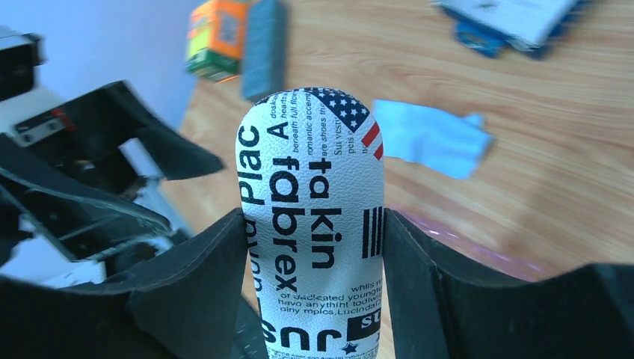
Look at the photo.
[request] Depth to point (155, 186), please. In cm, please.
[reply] About 74 centimeters.
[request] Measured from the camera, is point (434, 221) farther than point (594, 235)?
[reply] Yes.
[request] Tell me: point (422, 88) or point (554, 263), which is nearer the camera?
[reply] Point (554, 263).
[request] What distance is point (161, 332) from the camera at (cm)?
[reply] About 7 centimeters.
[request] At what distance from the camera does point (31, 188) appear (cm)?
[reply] About 21 centimeters.
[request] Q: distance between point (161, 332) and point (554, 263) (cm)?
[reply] About 30 centimeters.
